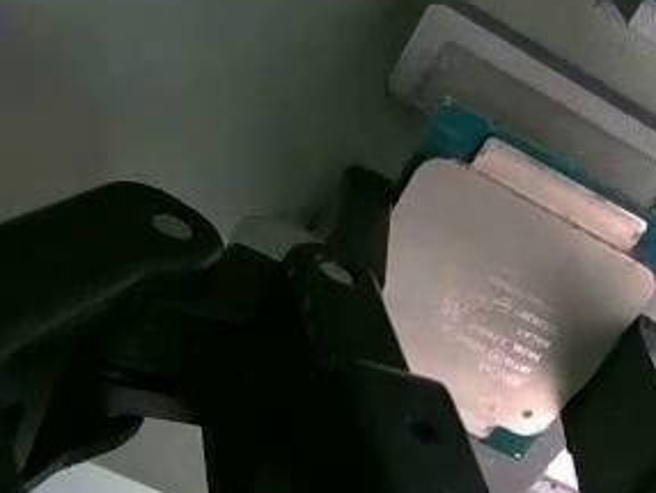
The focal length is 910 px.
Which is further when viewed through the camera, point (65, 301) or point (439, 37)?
point (439, 37)

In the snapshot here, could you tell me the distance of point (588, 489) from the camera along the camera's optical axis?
13.4cm

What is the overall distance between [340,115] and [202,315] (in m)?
0.076

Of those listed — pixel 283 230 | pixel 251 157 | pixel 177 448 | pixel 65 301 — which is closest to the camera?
pixel 65 301

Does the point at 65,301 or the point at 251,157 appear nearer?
the point at 65,301

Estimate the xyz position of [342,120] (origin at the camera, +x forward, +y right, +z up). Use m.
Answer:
(0.171, 0.003, 0.023)

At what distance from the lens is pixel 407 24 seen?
16.2 cm

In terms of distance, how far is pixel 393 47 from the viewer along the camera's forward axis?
16.4 cm

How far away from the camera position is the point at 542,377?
146 mm

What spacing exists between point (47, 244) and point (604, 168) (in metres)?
0.098

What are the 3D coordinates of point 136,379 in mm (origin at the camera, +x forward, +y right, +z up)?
(103, -21, -15)

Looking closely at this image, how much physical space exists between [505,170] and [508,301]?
21 millimetres

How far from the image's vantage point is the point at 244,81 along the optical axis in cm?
17.1

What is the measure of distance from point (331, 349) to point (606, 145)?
0.267 feet

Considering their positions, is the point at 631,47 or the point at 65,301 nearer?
the point at 65,301

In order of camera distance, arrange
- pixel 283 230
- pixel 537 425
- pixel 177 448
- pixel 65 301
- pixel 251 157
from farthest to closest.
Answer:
pixel 177 448, pixel 251 157, pixel 537 425, pixel 283 230, pixel 65 301

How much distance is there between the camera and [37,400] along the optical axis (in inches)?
3.60

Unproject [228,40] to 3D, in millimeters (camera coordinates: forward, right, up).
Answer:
(168, -17, 36)

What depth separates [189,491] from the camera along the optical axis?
0.220 meters

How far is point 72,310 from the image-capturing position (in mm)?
89

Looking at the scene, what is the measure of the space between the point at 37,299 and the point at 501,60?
0.091 m

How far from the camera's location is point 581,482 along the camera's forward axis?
13.6 cm
